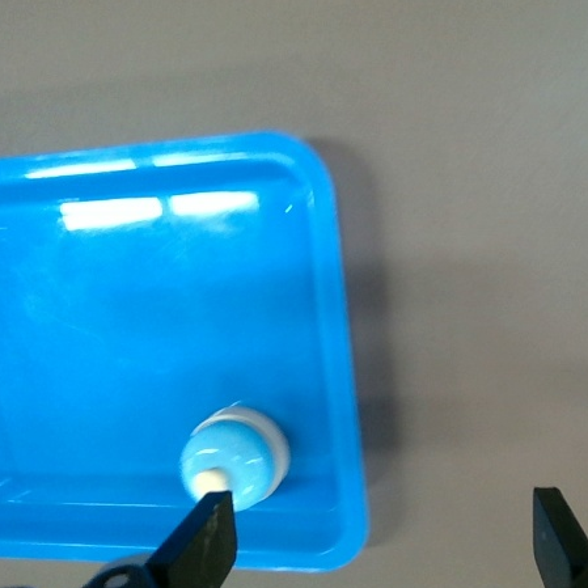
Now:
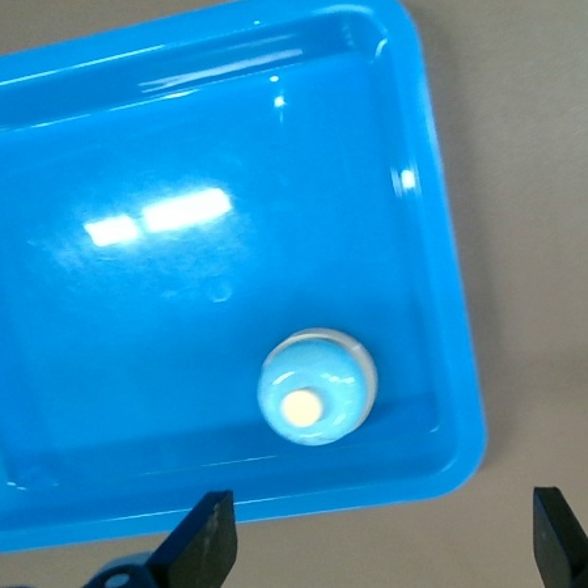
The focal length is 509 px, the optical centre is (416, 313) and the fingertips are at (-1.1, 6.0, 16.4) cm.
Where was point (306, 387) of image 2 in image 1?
[217, 467]
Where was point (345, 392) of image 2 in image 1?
[251, 471]
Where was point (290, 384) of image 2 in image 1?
[203, 462]
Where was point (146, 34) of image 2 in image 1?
[112, 156]
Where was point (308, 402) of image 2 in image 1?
[217, 479]
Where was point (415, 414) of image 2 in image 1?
[317, 492]
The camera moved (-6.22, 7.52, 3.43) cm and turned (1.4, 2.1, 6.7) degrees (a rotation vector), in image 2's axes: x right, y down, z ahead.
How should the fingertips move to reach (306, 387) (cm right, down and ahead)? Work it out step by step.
Same point in image 1: (217, 467)
Lens distortion: small
Without the rotation = (217, 467) rotated by (-1.4, -2.1, -6.7) degrees = (214, 507)
Parallax in y = 507 - 387 = 120 px
Pixels from centre = 507 - 313 = 194 px
Depth = (focal length * move down - pixels from centre * move ahead) / parallax = (509 * 7.52 - 194 * 3.43) / 120 = (3827.68 - 665.42) / 120 = 3162.26 / 120 = 26.4 cm
Right of the camera = (x - centre x) * depth / focal length = (306 - 416) * 26.4 / 509 = -5.7 cm
Down from the camera = (y - centre y) * depth / focal length = (387 - 313) * 26.4 / 509 = 3.8 cm
From the fingertips = (right, down, depth) - fingertips = (-5.7, 3.8, 26.4) - (-1.1, 6.0, 16.4) = (-4.6, -2.2, 10.0) cm
Would the fingertips close on that exact spot? no
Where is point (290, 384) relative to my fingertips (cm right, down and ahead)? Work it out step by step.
Same point in image 1: (203, 462)
Lens distortion: small
Without the rotation = (203, 462) rotated by (-1.4, -2.1, -6.7) degrees = (199, 504)
Parallax in y = 504 - 384 = 120 px
Pixels from centre = 504 - 313 = 191 px
Depth = (focal length * move down - pixels from centre * move ahead) / parallax = (509 * 7.52 - 191 * 3.43) / 120 = (3827.68 - 655.13) / 120 = 3172.55 / 120 = 26.4 cm
Right of the camera = (x - centre x) * depth / focal length = (290 - 416) * 26.4 / 509 = -6.5 cm
Down from the camera = (y - centre y) * depth / focal length = (384 - 313) * 26.4 / 509 = 3.7 cm
From the fingertips = (right, down, depth) - fingertips = (-6.5, 3.7, 26.4) - (-1.1, 6.0, 16.4) = (-5.4, -2.3, 10.0) cm
Would the fingertips close on that exact spot? no
